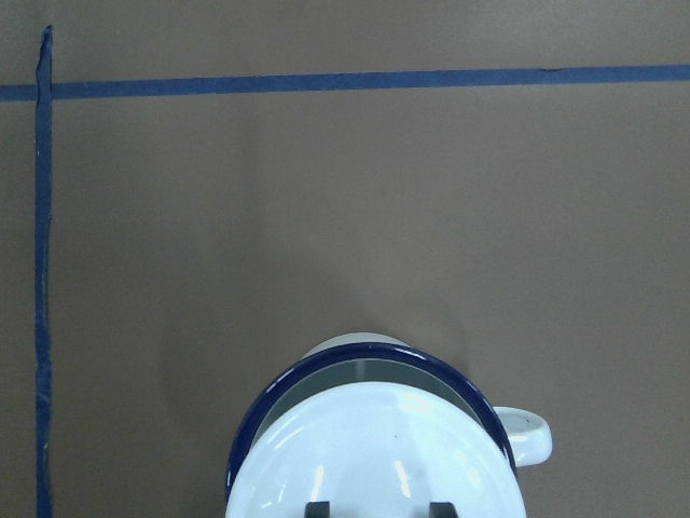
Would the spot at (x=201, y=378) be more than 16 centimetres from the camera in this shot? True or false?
True.
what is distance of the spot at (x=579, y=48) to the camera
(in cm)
29.6
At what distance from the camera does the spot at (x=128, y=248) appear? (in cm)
29.5
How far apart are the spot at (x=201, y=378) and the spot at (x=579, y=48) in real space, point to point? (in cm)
29.6
